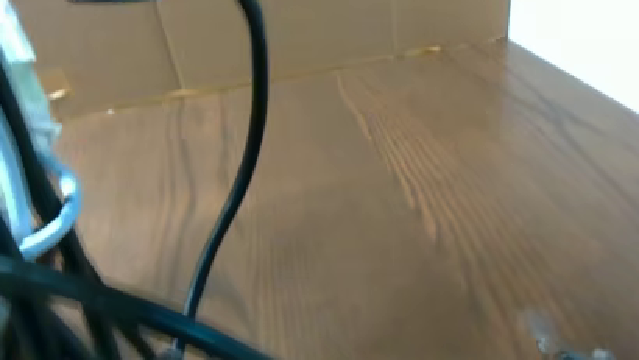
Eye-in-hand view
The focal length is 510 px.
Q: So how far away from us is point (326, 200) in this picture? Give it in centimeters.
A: Estimated at 57.5 centimeters.
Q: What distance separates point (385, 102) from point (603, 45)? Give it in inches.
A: Around 12.5 inches.
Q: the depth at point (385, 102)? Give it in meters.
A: The camera is 0.776 meters from point (385, 102).
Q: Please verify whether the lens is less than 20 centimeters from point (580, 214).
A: No.
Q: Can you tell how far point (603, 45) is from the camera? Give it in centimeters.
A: Roughly 69.5 centimeters.
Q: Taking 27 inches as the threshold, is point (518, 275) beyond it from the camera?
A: No.
